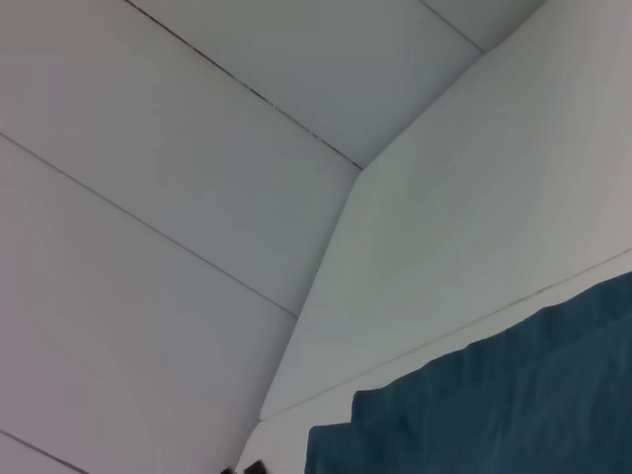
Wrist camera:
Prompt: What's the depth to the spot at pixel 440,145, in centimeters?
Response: 94.0 centimeters

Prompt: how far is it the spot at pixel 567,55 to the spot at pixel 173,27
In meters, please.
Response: 0.719 meters

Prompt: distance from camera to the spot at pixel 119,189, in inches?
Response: 40.3 inches

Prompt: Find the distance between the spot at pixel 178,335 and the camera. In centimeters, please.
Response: 98.3 centimeters

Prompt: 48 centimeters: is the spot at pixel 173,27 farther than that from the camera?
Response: Yes

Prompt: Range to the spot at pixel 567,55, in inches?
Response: 28.4 inches

